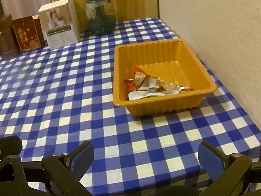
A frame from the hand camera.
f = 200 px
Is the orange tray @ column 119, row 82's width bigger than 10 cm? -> yes
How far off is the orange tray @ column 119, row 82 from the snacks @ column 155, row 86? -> 8.0 cm
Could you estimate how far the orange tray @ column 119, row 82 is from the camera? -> 45.4 cm
